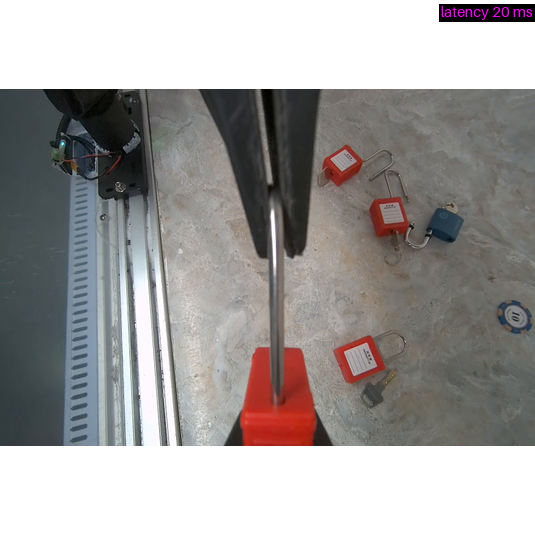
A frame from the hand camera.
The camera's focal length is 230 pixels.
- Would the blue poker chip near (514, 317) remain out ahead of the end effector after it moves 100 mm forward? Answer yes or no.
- yes
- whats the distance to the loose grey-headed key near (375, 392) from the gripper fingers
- 228 mm
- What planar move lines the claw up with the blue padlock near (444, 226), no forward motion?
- 242 mm to the right, then 18 mm up
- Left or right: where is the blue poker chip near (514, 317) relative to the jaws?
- right
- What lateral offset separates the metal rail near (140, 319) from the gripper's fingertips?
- 172 mm to the left
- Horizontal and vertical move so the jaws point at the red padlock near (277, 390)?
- 3 mm to the right, then 33 mm up
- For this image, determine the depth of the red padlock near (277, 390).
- 68 mm
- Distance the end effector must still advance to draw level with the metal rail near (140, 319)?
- 199 mm
